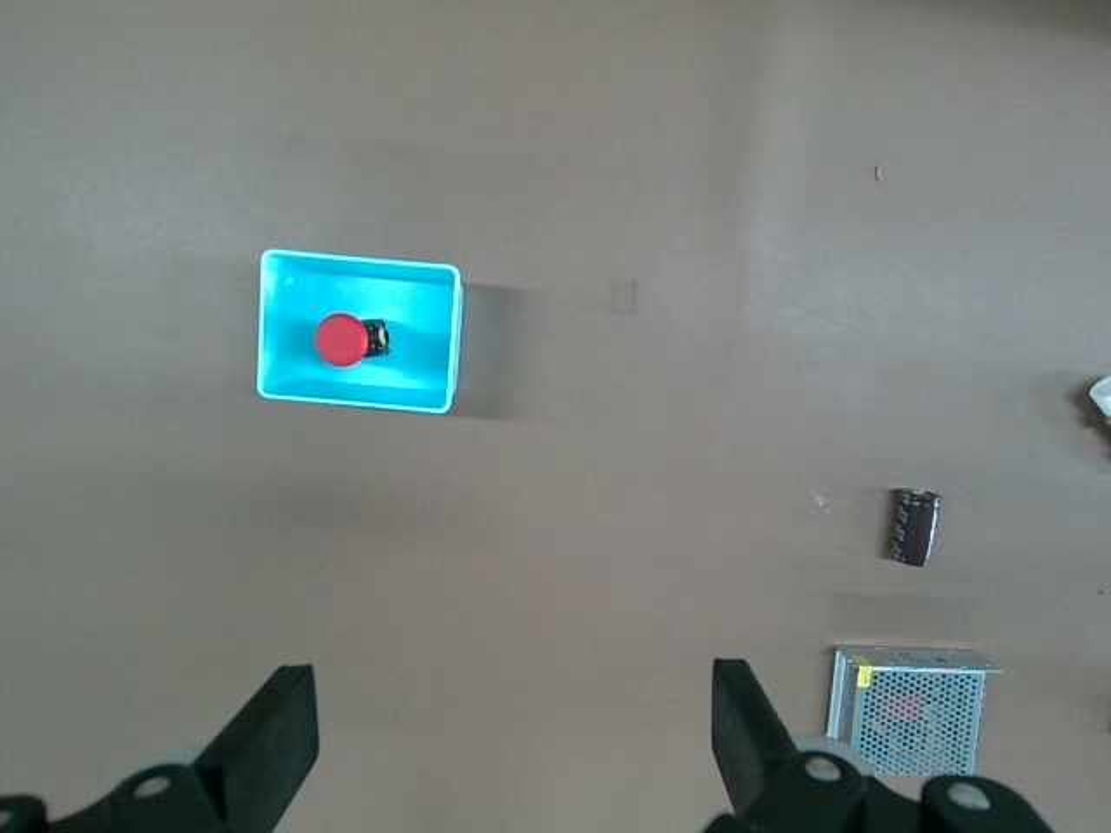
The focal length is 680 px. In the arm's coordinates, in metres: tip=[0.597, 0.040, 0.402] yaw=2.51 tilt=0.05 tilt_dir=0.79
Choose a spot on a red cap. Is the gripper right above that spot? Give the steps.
Red cap: at (341, 334)
Spot straight below the gripper: (552, 428)
Gap right in the picture ≈ -0.148 m
Gap up in the picture ≈ 0.084 m
Picture right, in the arm's axes = (cos(yaw), sin(yaw)) = (cos(2.51), sin(2.51)) = (-0.807, 0.590)
Picture up, in the arm's axes = (-sin(yaw), cos(yaw)) = (-0.590, -0.807)
Move = gap right × picture right + gap up × picture up = -0.148 × (-0.807, 0.590) + 0.084 × (-0.590, -0.807) = (0.070, -0.155) m
Goal = tip + move = (0.597, 0.040) + (0.070, -0.155) = (0.667, -0.115) m
Length of the move = √(0.070² + (-0.155)²) = 0.170 m
Lined up (within 0.02 m)? 0.170 ≥ 0.02, so no
